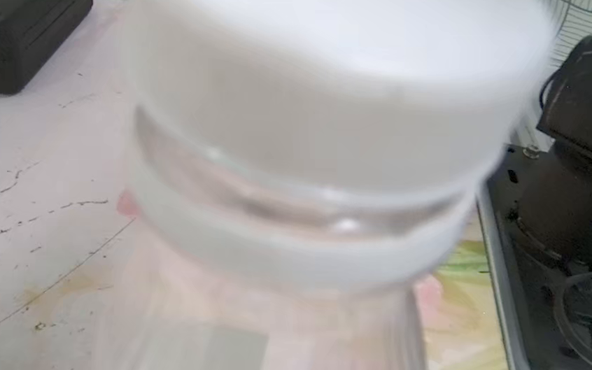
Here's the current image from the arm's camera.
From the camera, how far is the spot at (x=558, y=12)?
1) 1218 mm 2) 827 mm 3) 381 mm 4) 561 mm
4

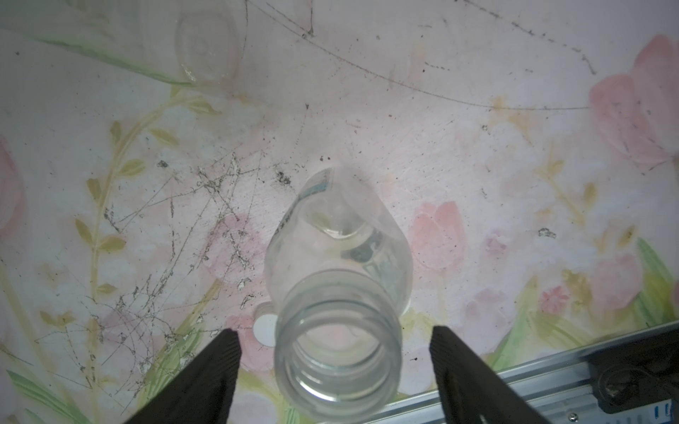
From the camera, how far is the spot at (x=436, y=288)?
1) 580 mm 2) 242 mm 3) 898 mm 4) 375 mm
2

